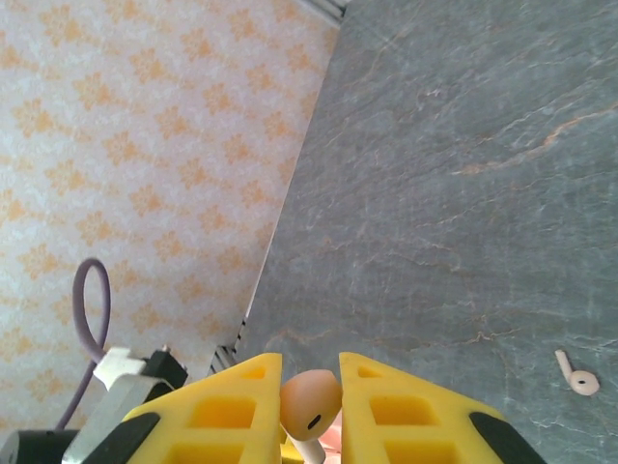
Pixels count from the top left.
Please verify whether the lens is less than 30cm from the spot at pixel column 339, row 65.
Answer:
nope
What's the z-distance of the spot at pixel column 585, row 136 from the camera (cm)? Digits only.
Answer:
30
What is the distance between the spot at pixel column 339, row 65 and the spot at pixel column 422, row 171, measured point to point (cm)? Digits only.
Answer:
33
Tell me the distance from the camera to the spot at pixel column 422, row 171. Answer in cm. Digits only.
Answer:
44
